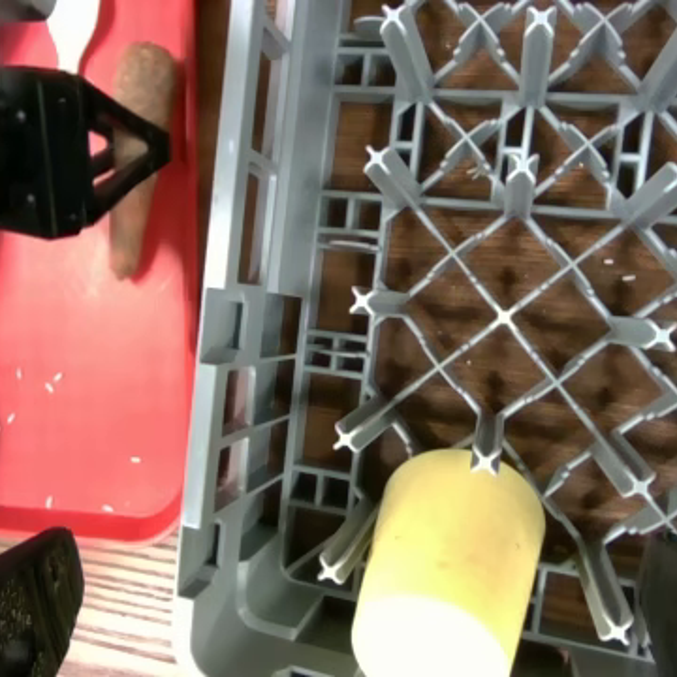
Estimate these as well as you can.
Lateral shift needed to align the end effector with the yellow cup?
right: 1.2 inches

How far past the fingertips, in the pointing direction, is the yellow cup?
3.1 inches

